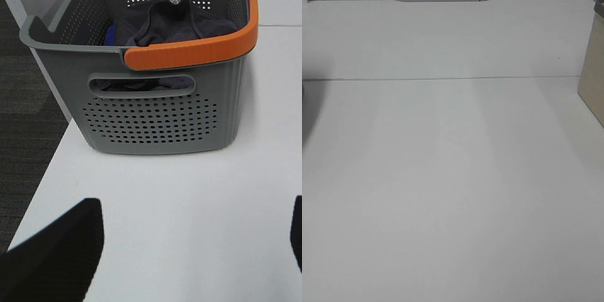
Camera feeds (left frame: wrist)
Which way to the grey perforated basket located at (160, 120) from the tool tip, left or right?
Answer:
left
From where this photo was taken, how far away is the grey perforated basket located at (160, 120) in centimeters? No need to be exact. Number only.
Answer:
40
